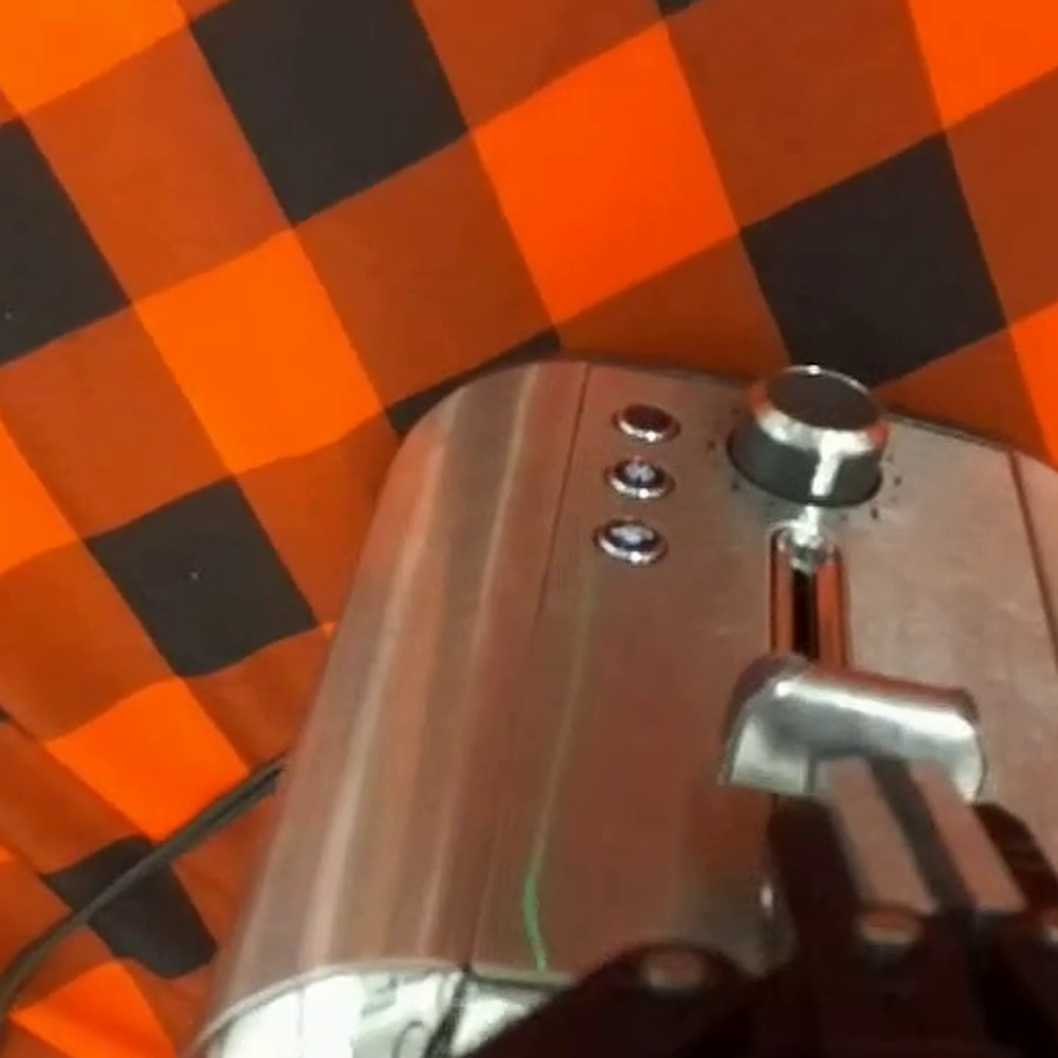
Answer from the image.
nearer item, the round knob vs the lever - the lever
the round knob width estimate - 2.4 centimetres
